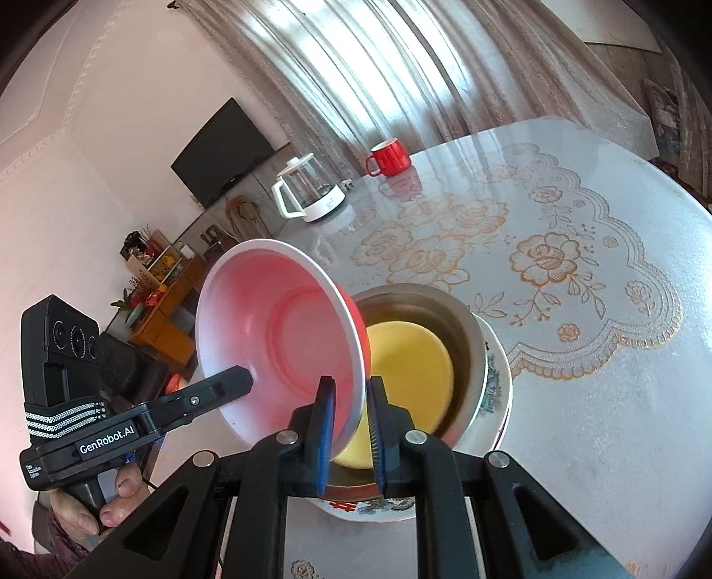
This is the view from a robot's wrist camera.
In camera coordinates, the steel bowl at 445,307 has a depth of 0.182 m.
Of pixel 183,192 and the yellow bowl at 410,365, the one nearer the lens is the yellow bowl at 410,365.
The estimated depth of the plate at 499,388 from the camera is 0.151 m.
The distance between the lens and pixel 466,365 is 0.150 m.
